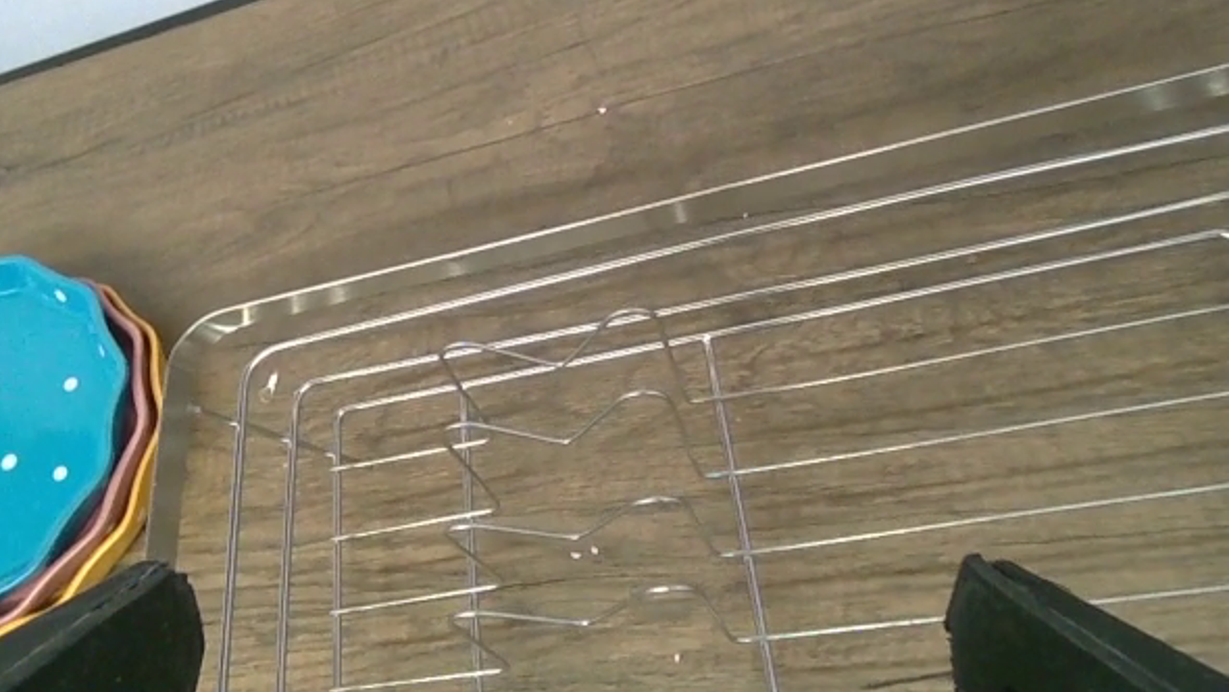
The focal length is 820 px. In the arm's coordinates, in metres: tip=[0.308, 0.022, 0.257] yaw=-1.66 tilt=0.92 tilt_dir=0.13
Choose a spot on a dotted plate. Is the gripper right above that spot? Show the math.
Dotted plate: pixel (9, 357)
Spot straight below the gripper: (745, 683)
Error right in the image ≈ -0.360 m
Error up in the image ≈ 0.153 m
Image right, in the arm's axes = (cos(yaw), sin(yaw)) = (cos(-1.66), sin(-1.66)) = (-0.089, -0.996)
Image up, in the arm's axes = (-sin(yaw), cos(yaw)) = (0.996, -0.089)
Move = error right * image right + error up * image up = -0.360 * (-0.089, -0.996) + 0.153 * (0.996, -0.089) = (0.184, 0.345) m
Goal = tip + move = (0.308, 0.022) + (0.184, 0.345) = (0.492, 0.367) m
Distance to move = sqrt(0.184^2 + 0.345^2) = 0.391 m
Lined up (within 0.02 m)? 0.391 >= 0.02, so no
